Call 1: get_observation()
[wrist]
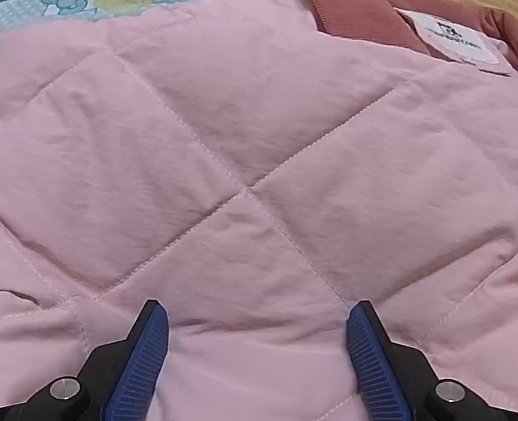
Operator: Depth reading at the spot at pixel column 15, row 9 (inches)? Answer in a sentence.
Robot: The camera's distance to the spot at pixel column 15, row 9 comes out to 9.2 inches.
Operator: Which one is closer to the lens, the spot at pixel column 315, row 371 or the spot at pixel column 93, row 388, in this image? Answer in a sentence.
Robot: Between the spot at pixel column 315, row 371 and the spot at pixel column 93, row 388, the one closer to the camera is the spot at pixel column 93, row 388.
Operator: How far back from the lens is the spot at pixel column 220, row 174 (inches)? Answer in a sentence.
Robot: Measured from the camera, the spot at pixel column 220, row 174 is 4.7 inches away.
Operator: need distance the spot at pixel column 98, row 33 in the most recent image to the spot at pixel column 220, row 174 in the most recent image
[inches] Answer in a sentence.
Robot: The real-world distance between the spot at pixel column 98, row 33 in the most recent image and the spot at pixel column 220, row 174 in the most recent image is approximately 3.1 inches.
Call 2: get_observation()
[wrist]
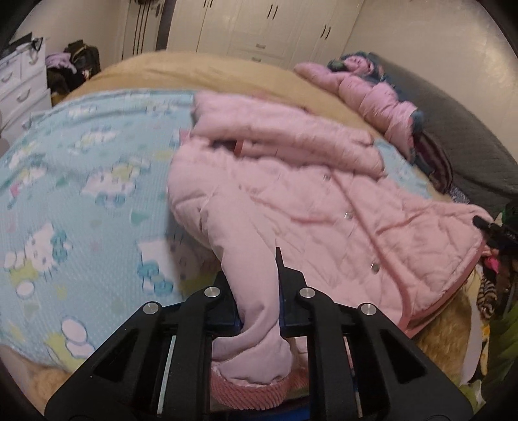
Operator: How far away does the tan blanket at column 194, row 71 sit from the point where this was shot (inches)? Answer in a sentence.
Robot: The range from the camera to the tan blanket at column 194, row 71 is 29.1 inches.
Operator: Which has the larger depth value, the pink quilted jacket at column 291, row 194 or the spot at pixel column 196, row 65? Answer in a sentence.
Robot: Seen from the camera, of the pink quilted jacket at column 291, row 194 and the spot at pixel column 196, row 65 the further one is the spot at pixel column 196, row 65.
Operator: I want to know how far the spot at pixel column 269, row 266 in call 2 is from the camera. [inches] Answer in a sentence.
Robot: Relative to the camera, the spot at pixel column 269, row 266 in call 2 sits at a depth of 3.4 inches.
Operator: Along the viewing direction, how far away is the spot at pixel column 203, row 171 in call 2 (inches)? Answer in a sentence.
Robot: Looking through the camera, the spot at pixel column 203, row 171 in call 2 is about 6.0 inches away.
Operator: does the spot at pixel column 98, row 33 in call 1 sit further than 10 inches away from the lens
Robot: no
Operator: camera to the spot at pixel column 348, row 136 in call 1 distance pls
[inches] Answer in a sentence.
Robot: The camera depth at the spot at pixel column 348, row 136 in call 1 is 4.9 inches.
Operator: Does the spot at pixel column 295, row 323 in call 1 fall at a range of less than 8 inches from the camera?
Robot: yes
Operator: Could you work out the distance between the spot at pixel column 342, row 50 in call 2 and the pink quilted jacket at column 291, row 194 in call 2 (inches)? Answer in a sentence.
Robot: From the spot at pixel column 342, row 50 in call 2 to the pink quilted jacket at column 291, row 194 in call 2 it is 122.8 inches.
